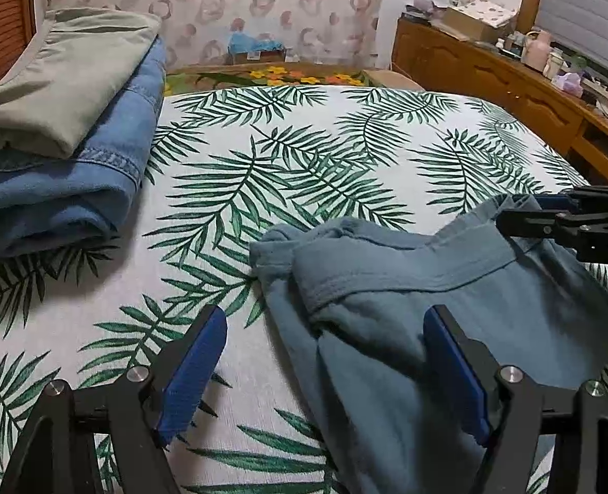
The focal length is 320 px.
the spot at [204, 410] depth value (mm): 120
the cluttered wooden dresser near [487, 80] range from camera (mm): 1271
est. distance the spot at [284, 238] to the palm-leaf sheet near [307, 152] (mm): 113
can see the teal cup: No.
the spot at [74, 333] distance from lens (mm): 133
